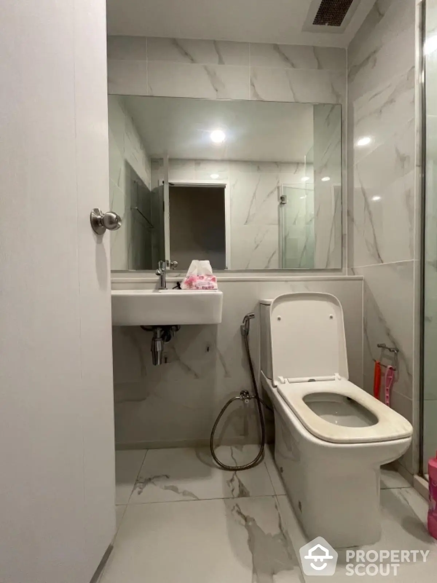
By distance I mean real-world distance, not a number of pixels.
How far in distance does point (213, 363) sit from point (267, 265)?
2.02ft

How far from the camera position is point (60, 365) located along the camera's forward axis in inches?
23.3

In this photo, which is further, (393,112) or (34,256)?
(393,112)

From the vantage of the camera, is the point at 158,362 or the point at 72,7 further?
the point at 158,362

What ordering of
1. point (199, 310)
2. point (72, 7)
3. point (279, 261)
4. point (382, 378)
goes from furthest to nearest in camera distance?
point (279, 261), point (382, 378), point (199, 310), point (72, 7)

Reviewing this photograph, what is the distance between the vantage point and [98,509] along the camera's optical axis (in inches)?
30.0

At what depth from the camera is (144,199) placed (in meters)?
1.52

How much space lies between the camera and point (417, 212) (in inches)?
44.4

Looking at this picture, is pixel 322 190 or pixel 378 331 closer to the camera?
pixel 378 331

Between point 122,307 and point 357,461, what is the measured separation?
3.07 feet

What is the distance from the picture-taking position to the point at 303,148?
158cm

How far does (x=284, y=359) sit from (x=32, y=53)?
1258 mm

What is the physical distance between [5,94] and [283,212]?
1.34 meters

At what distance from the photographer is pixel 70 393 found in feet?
2.06

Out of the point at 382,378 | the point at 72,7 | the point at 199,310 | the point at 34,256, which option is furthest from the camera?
the point at 382,378

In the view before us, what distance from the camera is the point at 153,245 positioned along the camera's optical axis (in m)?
1.52

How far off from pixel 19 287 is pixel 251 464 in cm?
124

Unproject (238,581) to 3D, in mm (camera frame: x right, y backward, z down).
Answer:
(57, -789, 823)

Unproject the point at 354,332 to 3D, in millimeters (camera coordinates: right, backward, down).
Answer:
(722, -1470, 218)

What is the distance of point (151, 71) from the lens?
1505 millimetres

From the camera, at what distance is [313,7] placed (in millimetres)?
1343

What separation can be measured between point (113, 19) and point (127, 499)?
222 centimetres

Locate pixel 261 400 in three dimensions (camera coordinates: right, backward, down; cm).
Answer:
(22, -142, 56)
